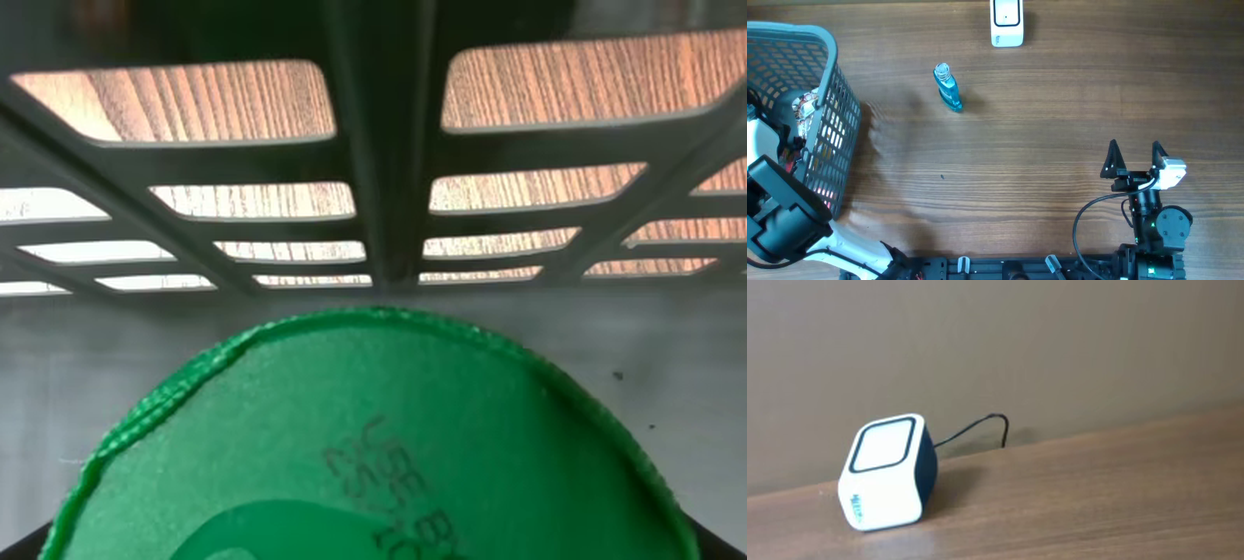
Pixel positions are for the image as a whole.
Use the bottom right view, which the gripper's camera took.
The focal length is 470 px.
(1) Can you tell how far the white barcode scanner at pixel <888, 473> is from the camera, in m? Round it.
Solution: 0.53
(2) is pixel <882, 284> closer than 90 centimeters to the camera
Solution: yes
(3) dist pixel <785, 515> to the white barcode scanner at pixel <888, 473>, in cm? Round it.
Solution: 22
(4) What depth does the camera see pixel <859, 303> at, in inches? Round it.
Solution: 25
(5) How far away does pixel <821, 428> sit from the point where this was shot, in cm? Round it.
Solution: 72
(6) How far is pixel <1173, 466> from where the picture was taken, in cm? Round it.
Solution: 48
